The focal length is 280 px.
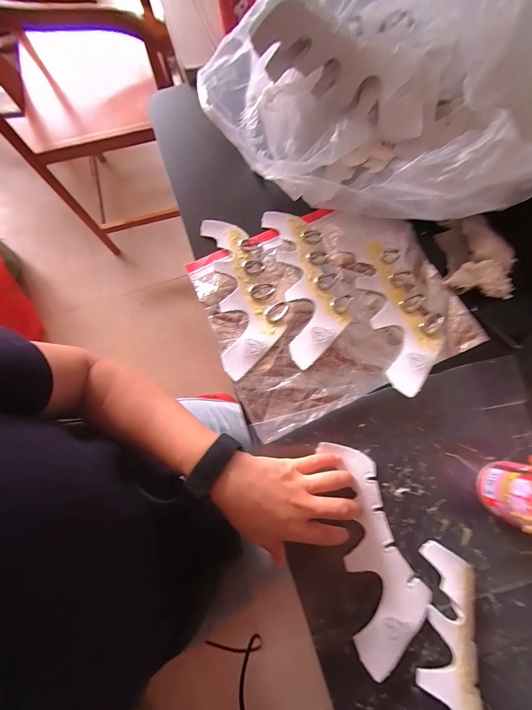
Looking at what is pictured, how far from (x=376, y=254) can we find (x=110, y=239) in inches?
44.48

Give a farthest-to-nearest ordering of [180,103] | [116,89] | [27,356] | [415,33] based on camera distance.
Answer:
[116,89] > [180,103] > [415,33] > [27,356]

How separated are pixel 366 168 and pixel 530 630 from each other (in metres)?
0.537

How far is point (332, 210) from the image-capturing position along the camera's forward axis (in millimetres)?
392

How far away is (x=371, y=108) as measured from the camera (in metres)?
0.342

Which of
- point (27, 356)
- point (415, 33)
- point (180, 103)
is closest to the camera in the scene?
point (27, 356)

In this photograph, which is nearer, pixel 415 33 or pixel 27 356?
pixel 27 356

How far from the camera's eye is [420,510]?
0.311 metres

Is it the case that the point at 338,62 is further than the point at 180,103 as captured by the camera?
No

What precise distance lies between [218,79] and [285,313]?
0.299 meters

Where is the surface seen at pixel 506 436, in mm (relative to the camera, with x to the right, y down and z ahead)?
(280, 95, 329)

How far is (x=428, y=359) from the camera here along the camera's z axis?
0.339m

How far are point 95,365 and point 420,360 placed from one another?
361 mm

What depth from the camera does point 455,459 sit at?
0.322 meters

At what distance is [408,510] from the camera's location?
1.023 ft

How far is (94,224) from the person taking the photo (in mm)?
1065

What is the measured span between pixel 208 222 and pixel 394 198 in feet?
0.767

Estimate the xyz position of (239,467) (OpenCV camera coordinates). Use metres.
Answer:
(-0.025, 0.104, 0.261)

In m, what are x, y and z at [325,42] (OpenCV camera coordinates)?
(0.068, -0.357, 0.322)

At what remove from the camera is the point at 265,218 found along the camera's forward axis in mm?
390

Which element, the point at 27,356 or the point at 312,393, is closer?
the point at 27,356

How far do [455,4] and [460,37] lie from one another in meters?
0.029

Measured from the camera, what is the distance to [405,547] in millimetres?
302
